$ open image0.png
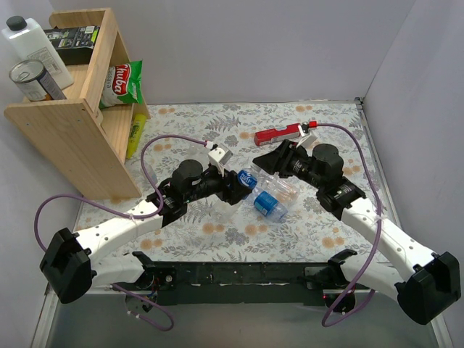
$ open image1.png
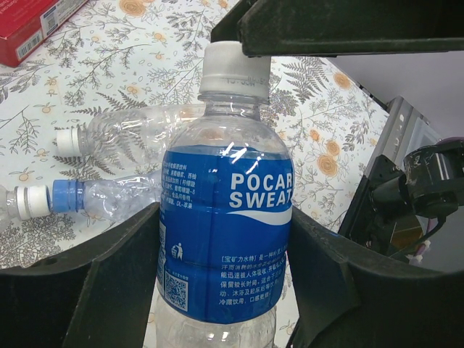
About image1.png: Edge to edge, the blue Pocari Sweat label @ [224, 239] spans 0.054 metres.
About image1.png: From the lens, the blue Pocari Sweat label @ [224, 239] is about 0.106 metres away.
